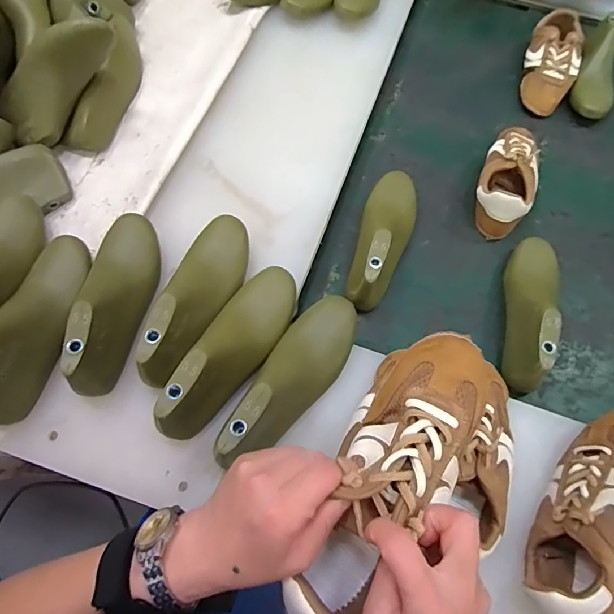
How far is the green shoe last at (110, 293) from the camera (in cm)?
52.1
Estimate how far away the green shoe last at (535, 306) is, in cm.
59.2
